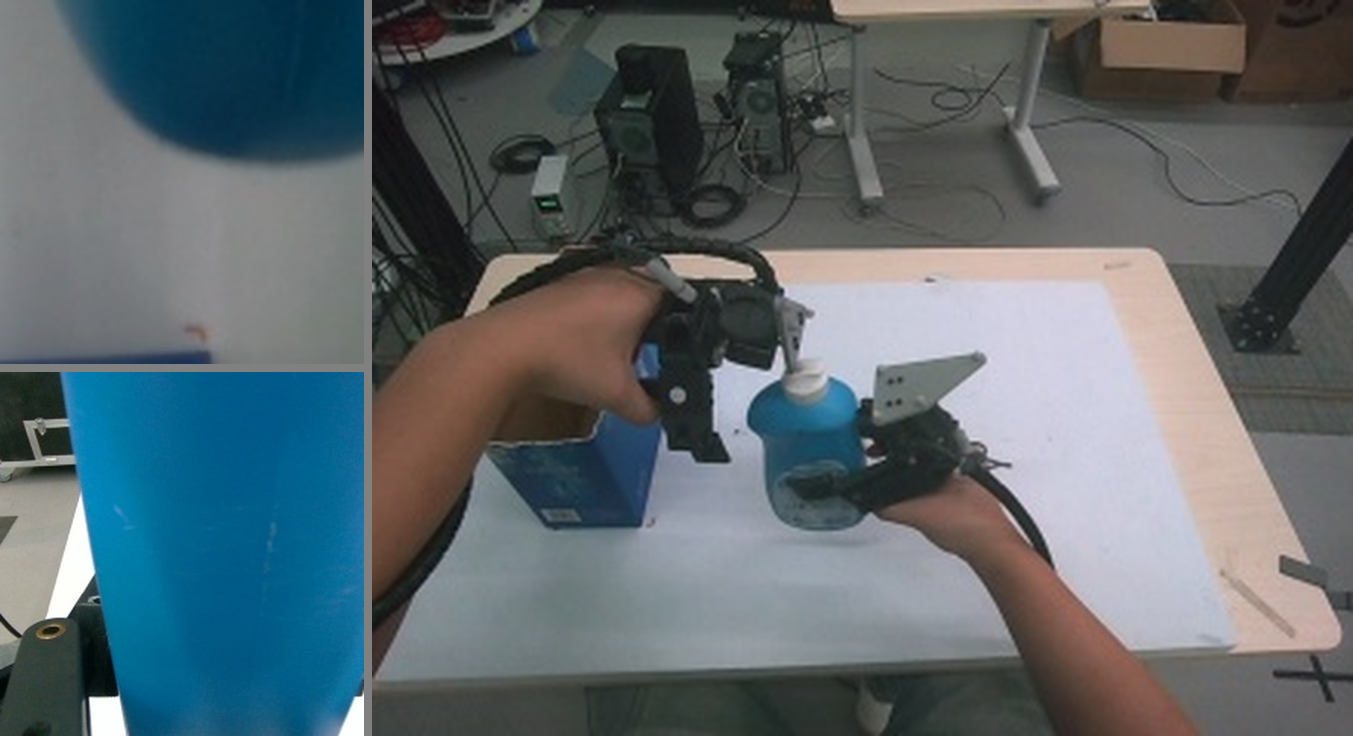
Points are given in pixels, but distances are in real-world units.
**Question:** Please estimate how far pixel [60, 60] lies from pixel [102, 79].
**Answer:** ~1.9 centimetres

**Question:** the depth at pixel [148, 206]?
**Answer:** ~30.9 centimetres

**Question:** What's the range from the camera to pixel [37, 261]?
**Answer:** ~31.6 centimetres

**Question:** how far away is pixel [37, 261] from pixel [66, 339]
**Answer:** ~4.1 centimetres

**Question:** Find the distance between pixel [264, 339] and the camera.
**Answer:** ~32.5 centimetres

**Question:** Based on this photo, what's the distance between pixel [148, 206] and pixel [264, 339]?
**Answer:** ~8.3 centimetres

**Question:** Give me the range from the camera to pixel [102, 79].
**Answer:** ~29.6 centimetres

